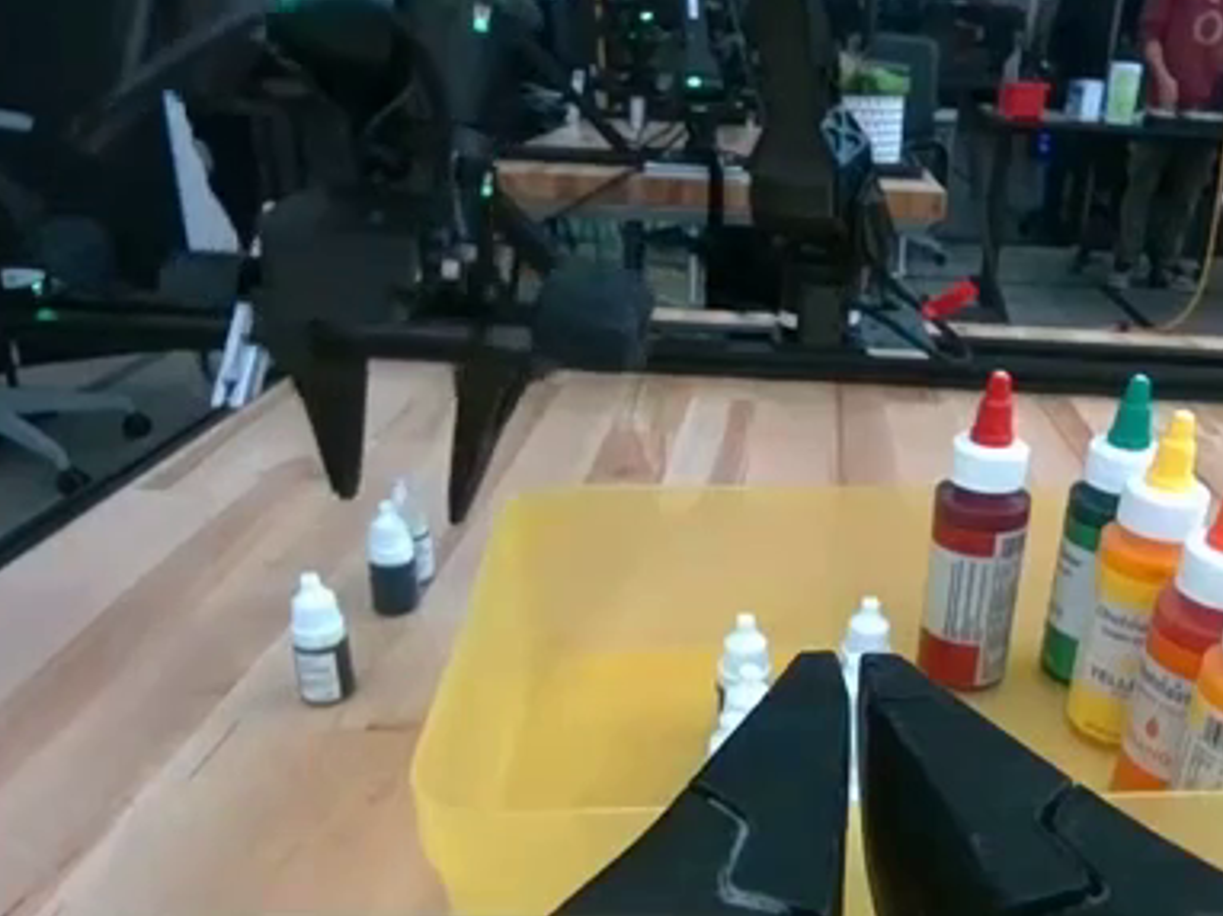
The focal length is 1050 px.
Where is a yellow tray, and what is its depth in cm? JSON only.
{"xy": [558, 757], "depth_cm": 35.6}
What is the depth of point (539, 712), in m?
0.379
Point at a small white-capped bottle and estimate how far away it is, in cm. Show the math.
Position in the image: (321, 664)
Edge pixels: (312, 573), (328, 704)
Size in pixels = sqrt((328 - 312)**2 + (704 - 573)**2) = 132 px
Physical size ~ 4.8 cm
Distance from the camera = focal length * physical size / size in pixels = 1050 * 4.8 / 132 = 38.2 cm
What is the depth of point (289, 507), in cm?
52.3
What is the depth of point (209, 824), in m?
0.318
